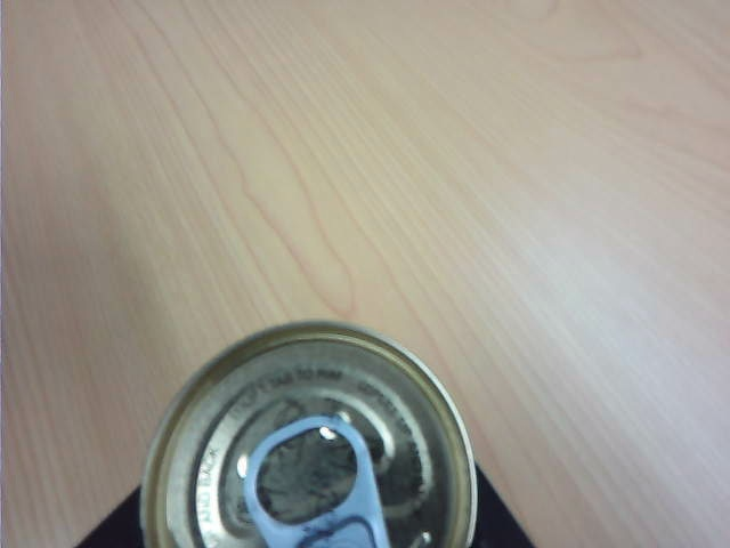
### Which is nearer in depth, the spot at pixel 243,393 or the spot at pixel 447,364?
spot at pixel 243,393

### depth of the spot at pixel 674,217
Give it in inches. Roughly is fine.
9

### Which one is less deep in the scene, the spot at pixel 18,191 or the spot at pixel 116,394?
spot at pixel 116,394

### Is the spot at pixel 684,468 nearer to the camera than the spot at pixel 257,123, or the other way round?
spot at pixel 684,468

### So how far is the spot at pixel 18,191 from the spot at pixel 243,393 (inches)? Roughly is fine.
9

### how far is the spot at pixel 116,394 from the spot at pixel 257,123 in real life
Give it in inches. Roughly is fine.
6

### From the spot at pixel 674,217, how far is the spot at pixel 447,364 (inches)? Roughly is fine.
5

